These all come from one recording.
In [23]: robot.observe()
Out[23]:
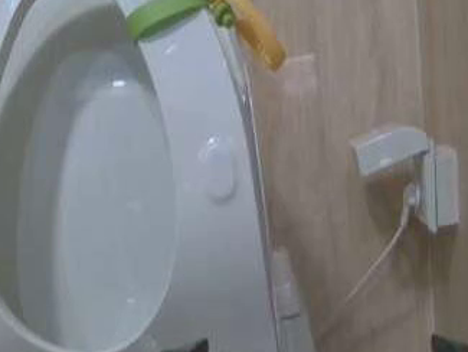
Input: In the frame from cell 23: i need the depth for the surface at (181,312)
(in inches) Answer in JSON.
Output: {"estimate_in": 18.8}
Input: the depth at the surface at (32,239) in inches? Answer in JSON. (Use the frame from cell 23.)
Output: {"estimate_in": 21.9}
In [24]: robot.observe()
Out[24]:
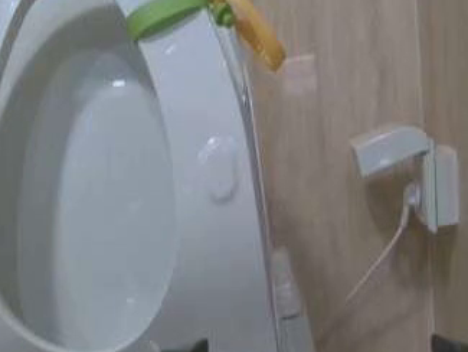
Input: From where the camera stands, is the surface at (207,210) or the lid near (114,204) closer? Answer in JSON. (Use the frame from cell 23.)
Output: {"estimate": "surface at (207,210)"}
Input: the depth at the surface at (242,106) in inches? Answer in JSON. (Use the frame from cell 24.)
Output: {"estimate_in": 19.2}
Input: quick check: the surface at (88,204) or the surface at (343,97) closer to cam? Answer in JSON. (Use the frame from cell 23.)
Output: {"estimate": "surface at (88,204)"}
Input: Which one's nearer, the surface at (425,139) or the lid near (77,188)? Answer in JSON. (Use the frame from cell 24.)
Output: {"estimate": "lid near (77,188)"}
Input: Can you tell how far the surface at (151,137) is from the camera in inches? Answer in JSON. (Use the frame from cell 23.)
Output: {"estimate_in": 22.4}
